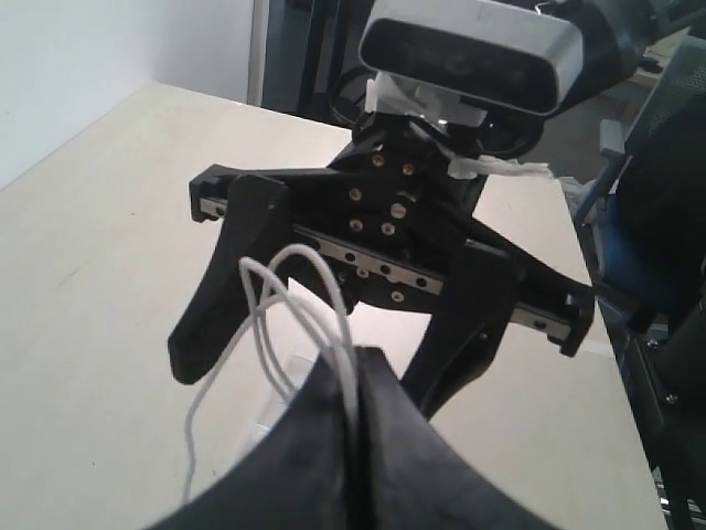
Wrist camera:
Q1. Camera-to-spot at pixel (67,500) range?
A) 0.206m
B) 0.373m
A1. B

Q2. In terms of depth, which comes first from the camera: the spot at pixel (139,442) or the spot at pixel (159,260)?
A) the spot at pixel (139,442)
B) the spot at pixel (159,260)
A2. A

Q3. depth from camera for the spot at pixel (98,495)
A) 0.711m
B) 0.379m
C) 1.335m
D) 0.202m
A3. B

